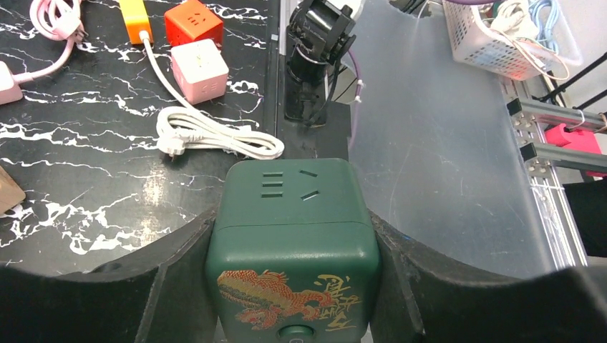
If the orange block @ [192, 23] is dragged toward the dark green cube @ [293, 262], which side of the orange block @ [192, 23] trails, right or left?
left

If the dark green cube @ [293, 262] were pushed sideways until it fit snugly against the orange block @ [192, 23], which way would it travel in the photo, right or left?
left

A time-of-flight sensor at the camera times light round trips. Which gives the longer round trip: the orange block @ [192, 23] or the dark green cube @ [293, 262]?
the orange block

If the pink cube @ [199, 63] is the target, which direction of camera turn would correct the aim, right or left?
left

